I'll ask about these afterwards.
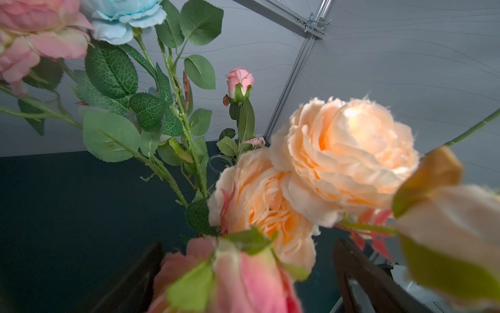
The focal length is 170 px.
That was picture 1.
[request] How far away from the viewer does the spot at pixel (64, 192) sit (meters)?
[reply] 0.460 m.
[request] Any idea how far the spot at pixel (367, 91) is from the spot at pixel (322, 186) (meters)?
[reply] 0.769 m.
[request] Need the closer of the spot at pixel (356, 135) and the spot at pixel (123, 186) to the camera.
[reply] The spot at pixel (356, 135).
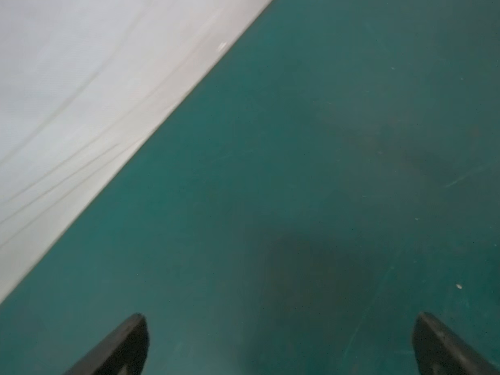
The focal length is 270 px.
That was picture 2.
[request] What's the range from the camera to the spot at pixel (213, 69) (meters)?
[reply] 0.302 m.
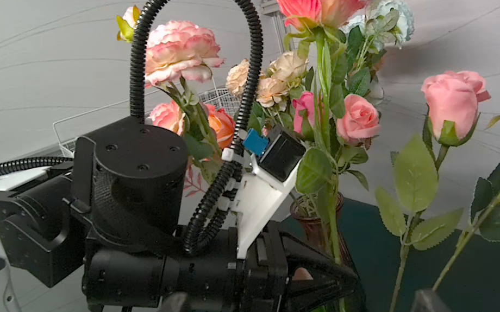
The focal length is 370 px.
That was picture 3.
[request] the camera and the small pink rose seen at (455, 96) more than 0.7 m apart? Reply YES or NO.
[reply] NO.
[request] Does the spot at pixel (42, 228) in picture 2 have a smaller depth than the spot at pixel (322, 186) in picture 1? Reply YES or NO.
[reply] NO.
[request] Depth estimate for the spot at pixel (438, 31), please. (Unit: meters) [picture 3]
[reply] 0.687 m.
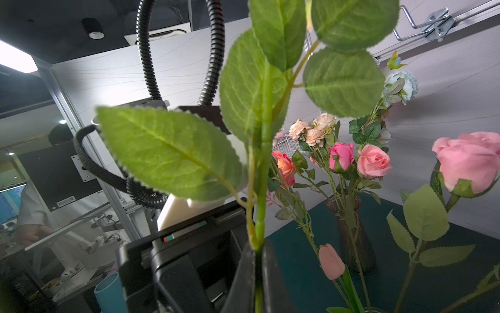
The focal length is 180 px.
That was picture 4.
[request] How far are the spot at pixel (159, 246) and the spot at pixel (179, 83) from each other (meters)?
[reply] 0.766 m.
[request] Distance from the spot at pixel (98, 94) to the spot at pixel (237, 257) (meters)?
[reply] 0.862 m.
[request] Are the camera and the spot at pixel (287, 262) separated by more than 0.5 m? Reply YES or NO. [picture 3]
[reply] NO.
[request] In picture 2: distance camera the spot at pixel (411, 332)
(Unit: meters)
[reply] 0.157 m.
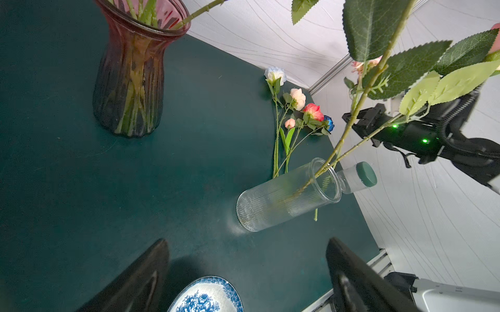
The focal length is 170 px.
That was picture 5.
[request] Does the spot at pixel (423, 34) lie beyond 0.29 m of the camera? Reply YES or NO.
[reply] YES.
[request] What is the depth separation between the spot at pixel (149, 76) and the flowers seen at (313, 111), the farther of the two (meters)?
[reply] 0.462 m.
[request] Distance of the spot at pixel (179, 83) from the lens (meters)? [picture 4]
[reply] 0.752 m.
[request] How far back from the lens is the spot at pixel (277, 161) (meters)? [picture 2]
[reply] 0.231 m.
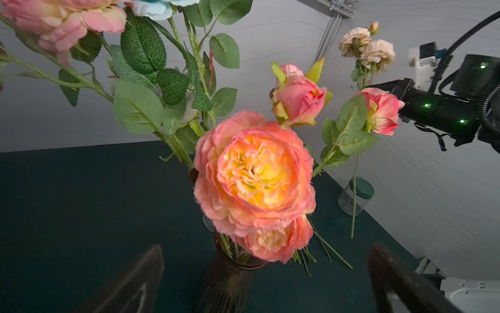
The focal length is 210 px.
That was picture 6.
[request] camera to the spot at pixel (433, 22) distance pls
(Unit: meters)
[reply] 0.576 m.
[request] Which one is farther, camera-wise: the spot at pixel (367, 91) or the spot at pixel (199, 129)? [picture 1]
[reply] The spot at pixel (367, 91).
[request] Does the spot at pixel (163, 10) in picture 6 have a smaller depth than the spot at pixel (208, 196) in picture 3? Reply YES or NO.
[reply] YES.
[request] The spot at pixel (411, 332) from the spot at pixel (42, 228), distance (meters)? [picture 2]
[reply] 0.312 m.
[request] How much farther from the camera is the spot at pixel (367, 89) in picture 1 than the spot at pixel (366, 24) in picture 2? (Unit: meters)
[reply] 0.397 m.
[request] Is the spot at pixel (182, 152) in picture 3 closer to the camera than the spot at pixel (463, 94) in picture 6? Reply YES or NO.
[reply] YES.
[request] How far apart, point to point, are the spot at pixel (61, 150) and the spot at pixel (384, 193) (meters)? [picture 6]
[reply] 1.044 m.
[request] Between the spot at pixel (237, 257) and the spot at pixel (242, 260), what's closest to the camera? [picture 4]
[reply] The spot at pixel (242, 260).
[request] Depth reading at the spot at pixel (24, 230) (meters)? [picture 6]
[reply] 0.452 m.
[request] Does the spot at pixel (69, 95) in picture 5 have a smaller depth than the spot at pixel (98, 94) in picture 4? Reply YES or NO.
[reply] YES.
